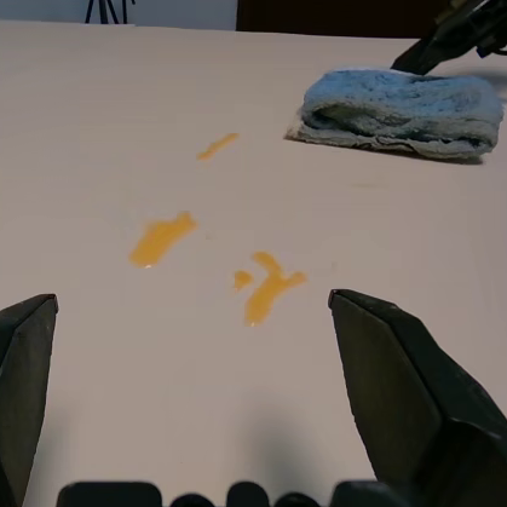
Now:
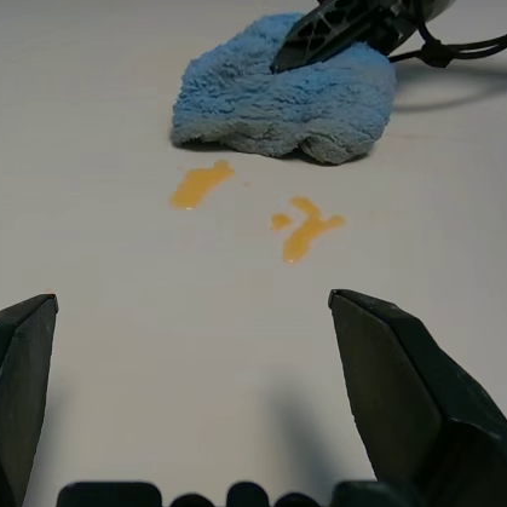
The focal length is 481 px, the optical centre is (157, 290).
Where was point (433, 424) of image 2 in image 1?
on the gripper
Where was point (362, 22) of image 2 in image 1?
moved
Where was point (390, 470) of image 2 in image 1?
on the gripper
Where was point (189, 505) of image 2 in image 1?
on the gripper
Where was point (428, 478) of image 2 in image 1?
on the gripper
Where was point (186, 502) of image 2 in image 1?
on the gripper
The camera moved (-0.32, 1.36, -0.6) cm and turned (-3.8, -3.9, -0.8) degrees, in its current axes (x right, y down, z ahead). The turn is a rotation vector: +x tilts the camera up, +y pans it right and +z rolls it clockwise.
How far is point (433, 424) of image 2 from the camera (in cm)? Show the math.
Same point in image 1: it moves with the camera, so can't triangulate
Depth ≈ 7.8 cm
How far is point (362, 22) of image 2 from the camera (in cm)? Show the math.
Same point in image 1: it moved, so can't triangulate
Depth ≈ 28.1 cm
